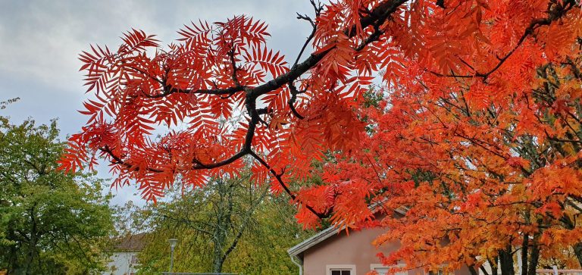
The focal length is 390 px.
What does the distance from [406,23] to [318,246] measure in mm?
11646

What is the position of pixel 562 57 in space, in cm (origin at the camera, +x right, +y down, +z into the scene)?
(333, -97, 477)

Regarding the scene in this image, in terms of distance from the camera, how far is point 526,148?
6.91 metres

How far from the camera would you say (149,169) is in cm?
198

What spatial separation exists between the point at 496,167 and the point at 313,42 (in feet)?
21.3

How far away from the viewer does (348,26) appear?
132 centimetres

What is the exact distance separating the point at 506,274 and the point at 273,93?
10078mm

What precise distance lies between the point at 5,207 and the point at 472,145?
2050 centimetres

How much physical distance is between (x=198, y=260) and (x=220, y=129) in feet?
46.3

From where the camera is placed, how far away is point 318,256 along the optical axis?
1225 cm

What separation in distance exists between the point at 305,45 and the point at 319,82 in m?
0.26

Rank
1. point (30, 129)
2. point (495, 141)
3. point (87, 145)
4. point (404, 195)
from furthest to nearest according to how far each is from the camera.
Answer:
point (30, 129) > point (404, 195) > point (495, 141) > point (87, 145)

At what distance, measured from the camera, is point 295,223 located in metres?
17.8

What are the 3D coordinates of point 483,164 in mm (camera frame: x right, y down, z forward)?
(3408, 482, 6879)

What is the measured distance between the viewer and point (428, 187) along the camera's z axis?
8344 mm

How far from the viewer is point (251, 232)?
591 inches

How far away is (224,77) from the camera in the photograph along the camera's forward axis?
6.60 ft

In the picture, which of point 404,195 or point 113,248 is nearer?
point 404,195

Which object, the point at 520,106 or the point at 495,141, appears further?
the point at 495,141

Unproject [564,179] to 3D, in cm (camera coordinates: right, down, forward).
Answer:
(305, 47, 434)

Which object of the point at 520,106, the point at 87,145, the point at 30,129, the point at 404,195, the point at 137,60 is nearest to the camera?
the point at 137,60

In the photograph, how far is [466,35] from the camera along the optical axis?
1137 mm

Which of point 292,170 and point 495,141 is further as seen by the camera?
point 495,141
